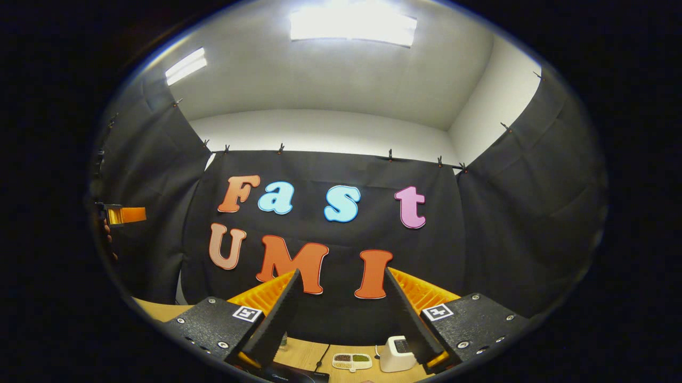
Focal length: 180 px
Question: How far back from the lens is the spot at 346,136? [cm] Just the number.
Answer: 219.5

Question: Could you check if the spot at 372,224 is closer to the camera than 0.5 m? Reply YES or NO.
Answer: NO.

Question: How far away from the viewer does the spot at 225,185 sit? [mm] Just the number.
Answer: 906

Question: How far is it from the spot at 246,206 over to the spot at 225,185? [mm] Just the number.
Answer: 272

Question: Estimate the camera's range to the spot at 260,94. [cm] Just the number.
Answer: 201.9

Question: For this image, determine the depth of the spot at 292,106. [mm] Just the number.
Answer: 2365

